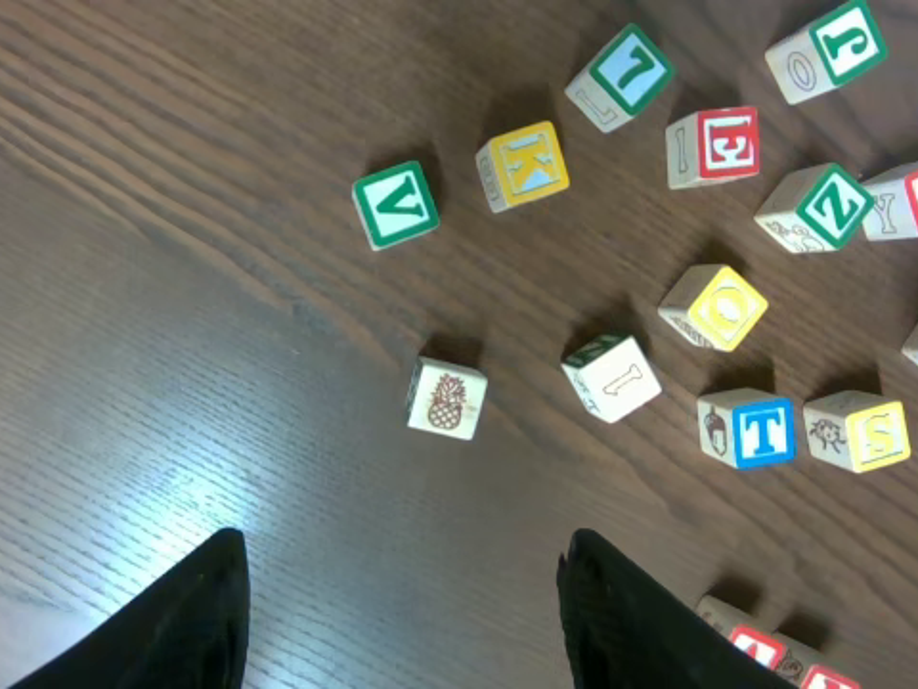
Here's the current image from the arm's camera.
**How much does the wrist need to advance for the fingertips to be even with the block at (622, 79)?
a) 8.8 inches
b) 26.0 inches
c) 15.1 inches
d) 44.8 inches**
a

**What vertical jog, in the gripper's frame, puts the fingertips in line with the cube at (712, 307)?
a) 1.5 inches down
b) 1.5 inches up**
a

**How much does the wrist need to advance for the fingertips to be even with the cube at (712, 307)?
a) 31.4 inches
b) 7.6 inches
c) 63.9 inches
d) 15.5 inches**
b

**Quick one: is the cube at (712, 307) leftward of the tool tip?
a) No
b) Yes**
a

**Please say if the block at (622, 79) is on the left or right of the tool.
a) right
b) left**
a

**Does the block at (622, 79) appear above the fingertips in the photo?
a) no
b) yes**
b

